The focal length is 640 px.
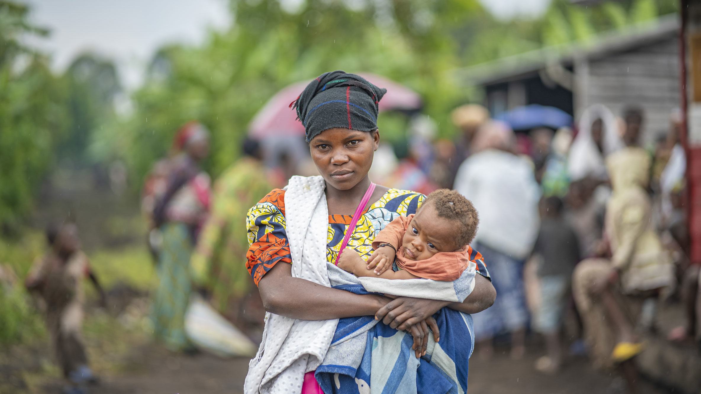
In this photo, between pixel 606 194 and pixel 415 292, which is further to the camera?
pixel 606 194

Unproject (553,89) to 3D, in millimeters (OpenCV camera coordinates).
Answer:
(5957, -3156, 18891)

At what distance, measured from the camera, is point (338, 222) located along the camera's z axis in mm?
2109

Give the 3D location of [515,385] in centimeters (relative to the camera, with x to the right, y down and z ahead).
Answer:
(144, 165, 562)

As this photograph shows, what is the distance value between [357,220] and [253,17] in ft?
39.3

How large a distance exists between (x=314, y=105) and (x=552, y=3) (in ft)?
96.0

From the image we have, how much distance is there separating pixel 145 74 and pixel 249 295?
996 centimetres

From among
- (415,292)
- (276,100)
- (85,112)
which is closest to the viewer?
(415,292)

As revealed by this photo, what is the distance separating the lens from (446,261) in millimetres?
1948

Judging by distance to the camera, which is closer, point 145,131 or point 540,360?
point 540,360

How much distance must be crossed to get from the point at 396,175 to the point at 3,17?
4.64 metres

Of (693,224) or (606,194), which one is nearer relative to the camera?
(693,224)

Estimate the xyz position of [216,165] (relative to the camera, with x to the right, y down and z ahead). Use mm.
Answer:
(-2887, -680, 13852)

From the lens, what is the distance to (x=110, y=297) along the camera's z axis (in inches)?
340

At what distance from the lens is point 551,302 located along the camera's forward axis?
19.7ft

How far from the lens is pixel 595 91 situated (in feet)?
41.9

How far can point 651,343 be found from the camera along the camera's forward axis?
5.11 meters

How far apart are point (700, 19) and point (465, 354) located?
4202 mm

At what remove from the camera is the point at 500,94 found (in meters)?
20.7

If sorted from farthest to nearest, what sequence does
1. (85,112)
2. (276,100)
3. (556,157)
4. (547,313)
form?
(85,112), (276,100), (556,157), (547,313)

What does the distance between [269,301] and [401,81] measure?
14.1 metres

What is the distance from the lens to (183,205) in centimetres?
682

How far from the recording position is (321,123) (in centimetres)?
200
